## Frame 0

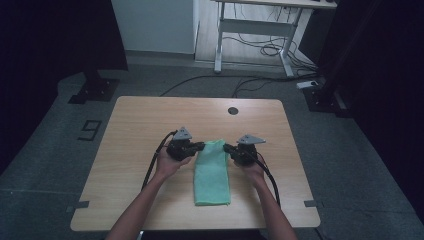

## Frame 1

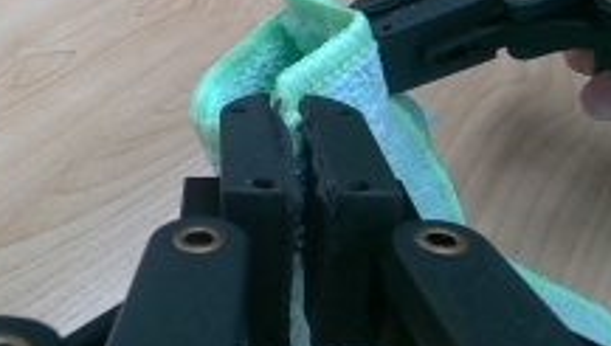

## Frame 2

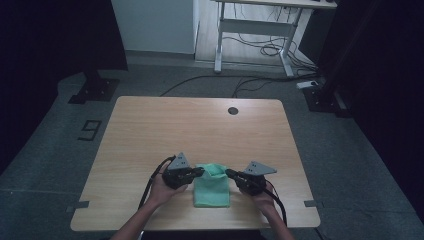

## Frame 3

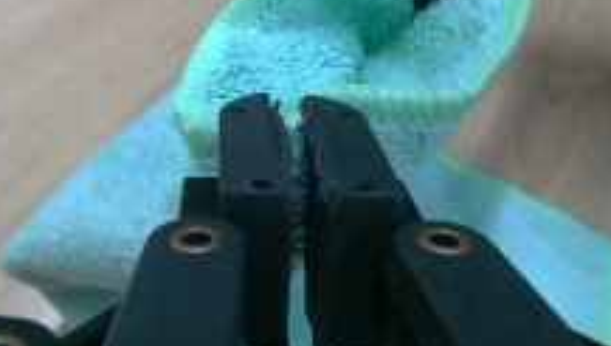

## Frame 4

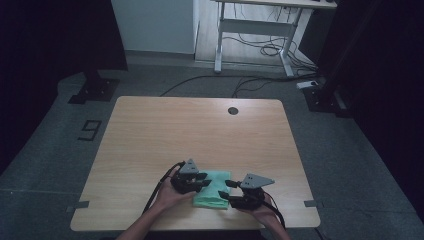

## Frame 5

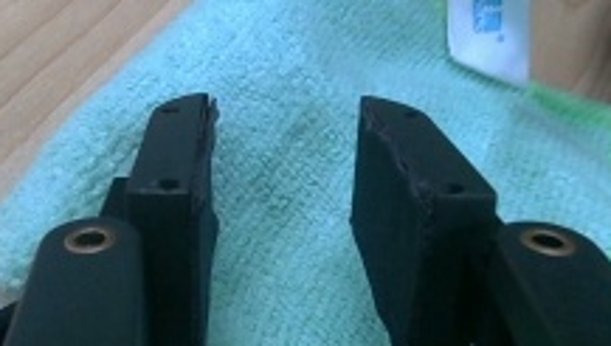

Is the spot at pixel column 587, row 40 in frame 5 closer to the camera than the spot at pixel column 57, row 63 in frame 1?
yes
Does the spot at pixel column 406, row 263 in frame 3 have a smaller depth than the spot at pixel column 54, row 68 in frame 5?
yes
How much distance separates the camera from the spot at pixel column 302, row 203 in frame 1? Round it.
10 centimetres
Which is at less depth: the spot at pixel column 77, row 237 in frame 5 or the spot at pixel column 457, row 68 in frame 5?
the spot at pixel column 77, row 237 in frame 5
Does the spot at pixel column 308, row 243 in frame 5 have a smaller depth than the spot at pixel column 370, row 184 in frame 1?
no
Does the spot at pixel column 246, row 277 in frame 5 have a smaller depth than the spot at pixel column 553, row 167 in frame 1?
yes
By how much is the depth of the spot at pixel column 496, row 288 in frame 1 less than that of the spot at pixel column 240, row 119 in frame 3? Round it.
3 centimetres
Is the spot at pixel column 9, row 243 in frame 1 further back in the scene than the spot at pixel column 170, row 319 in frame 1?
yes
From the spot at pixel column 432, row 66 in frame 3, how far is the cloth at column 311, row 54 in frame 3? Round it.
3 centimetres
